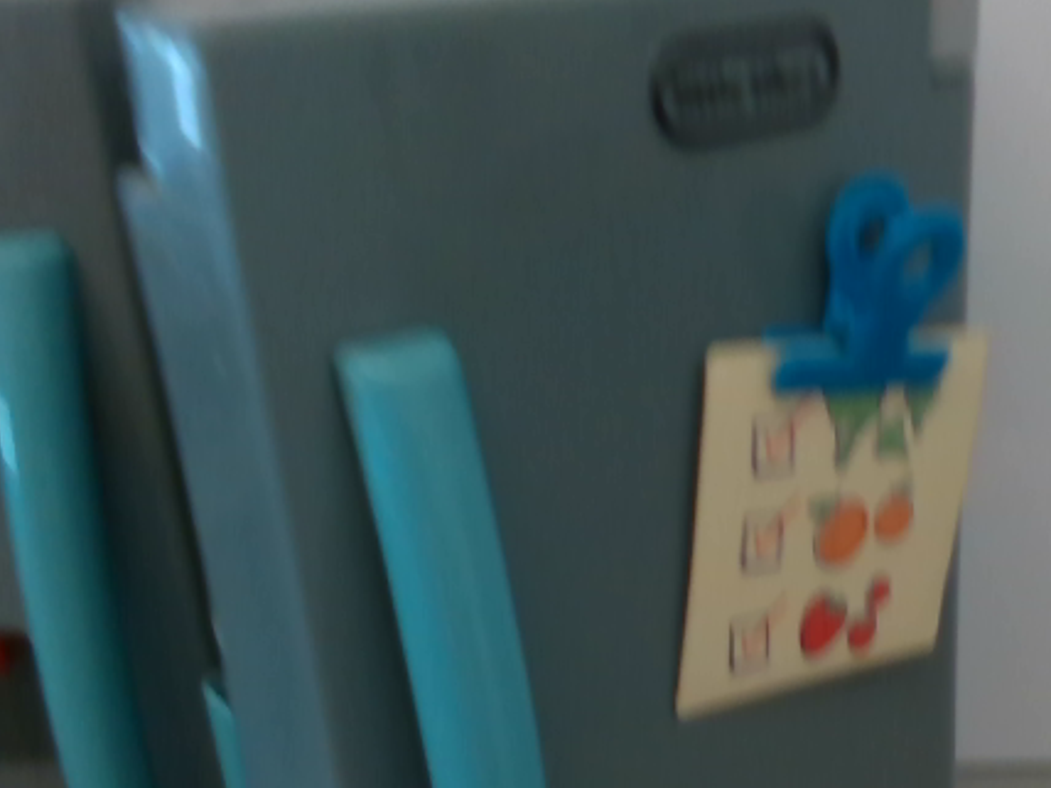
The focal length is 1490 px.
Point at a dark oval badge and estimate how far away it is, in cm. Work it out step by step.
Position in the image: (747, 82)
Endpoints: (738, 24), (753, 141)
Size in pixels = √((753 − 738)² + (141 − 24)²) = 118 px
True size ≈ 2.1 cm
Depth = focal length × true size / size in pixels = 1490 × 2.1 / 118 = 26.5 cm
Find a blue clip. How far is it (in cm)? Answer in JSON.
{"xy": [877, 285], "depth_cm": 30.0}
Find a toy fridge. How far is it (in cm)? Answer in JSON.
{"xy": [561, 261], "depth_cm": 25.9}
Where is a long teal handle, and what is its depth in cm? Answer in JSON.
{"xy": [462, 752], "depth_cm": 24.6}
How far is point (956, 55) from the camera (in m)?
0.311
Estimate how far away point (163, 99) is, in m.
0.224
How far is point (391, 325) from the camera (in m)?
0.240
